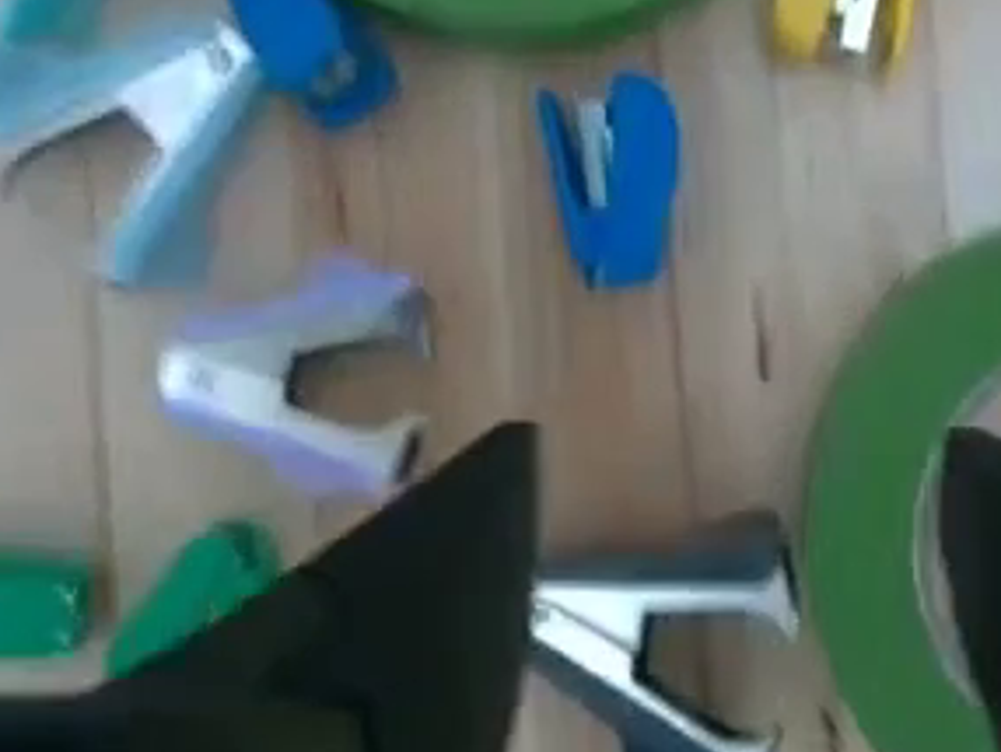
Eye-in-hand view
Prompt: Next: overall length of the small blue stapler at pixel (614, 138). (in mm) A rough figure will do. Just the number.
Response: 35

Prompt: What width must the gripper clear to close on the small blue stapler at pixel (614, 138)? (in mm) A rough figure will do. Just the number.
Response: 23

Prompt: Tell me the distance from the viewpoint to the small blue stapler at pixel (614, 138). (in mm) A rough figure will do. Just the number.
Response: 210

